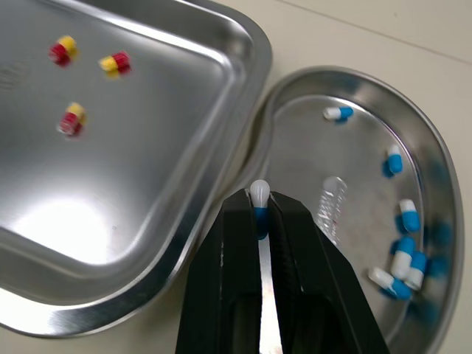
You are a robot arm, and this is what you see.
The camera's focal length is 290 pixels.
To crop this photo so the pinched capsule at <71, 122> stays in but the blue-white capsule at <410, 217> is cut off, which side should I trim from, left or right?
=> right
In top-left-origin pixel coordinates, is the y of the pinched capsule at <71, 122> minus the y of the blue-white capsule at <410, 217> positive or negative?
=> negative
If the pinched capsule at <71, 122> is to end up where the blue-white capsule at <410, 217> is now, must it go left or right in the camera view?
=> right
